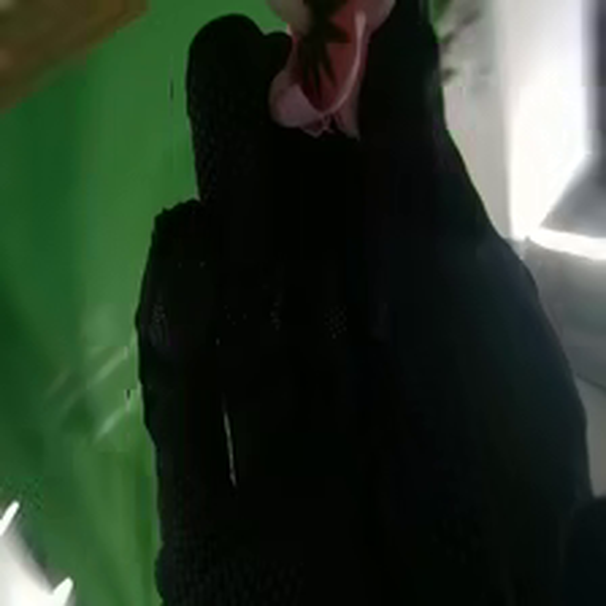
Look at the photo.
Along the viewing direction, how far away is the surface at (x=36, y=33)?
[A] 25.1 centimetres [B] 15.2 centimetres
A
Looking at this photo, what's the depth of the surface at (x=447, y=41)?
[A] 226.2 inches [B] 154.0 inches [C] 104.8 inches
C
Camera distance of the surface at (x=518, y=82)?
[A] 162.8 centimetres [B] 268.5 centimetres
B
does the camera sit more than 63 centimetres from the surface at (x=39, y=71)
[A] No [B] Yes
A
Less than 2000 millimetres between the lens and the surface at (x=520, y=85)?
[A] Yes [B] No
B
